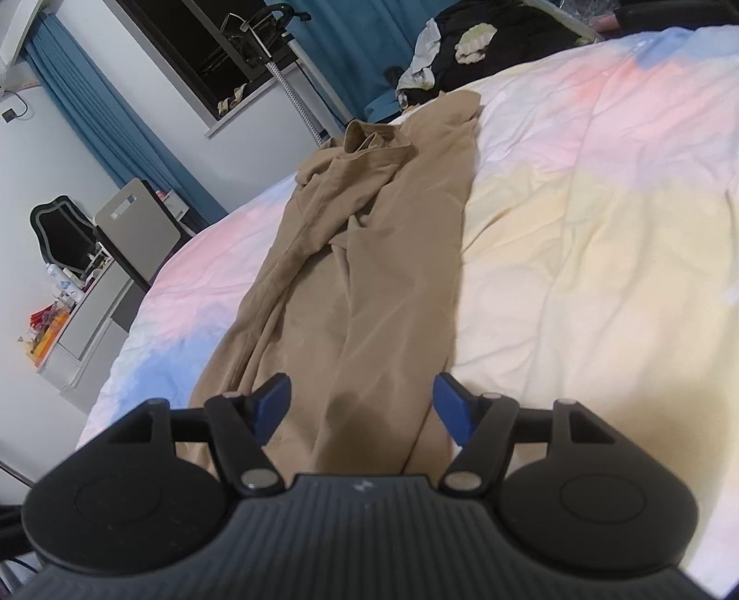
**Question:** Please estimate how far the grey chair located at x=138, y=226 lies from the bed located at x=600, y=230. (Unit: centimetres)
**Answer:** 140.6cm

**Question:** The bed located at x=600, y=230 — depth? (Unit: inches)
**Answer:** 7.4in

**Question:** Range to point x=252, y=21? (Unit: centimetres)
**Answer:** 87.7cm

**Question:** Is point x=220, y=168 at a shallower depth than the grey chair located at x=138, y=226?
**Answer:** nope

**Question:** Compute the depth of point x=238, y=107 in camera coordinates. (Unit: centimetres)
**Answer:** 143.9cm

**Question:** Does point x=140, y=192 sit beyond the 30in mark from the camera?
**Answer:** yep

